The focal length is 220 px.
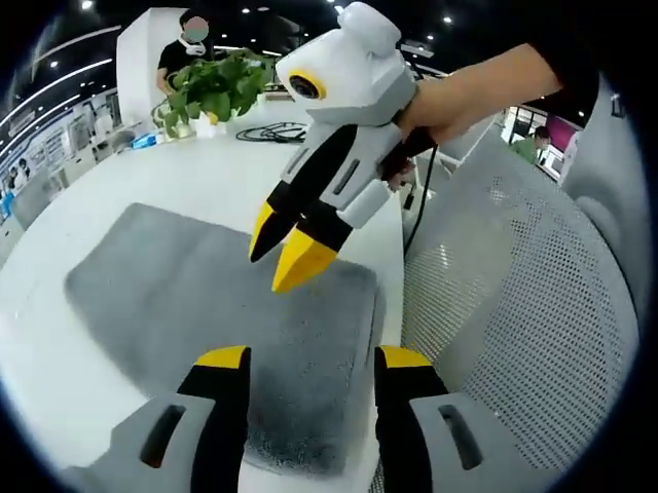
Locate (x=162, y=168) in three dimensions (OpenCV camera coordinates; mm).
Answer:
(-380, -196, 397)

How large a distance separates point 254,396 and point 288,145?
53.0 centimetres

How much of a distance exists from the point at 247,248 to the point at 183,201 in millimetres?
172

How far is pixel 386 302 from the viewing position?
0.641ft

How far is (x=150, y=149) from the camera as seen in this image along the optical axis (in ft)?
1.781

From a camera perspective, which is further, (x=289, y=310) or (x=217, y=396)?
(x=289, y=310)

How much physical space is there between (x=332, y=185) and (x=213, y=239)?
165 millimetres

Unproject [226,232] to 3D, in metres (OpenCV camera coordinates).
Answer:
(-0.108, -0.021, 0.235)

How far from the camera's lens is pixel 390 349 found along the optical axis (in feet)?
0.325

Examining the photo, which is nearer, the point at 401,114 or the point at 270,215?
the point at 401,114

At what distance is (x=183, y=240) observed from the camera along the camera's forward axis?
8.95 inches

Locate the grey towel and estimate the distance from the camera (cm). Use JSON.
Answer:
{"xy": [206, 298], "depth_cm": 17.6}

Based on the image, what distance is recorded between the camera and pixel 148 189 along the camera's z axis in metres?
0.323

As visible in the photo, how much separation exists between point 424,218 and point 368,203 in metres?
0.169

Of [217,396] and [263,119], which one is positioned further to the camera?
[263,119]

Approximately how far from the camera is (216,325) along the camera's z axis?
0.159 meters

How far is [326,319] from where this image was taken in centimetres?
17.6

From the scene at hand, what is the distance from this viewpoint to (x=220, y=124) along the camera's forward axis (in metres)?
0.560
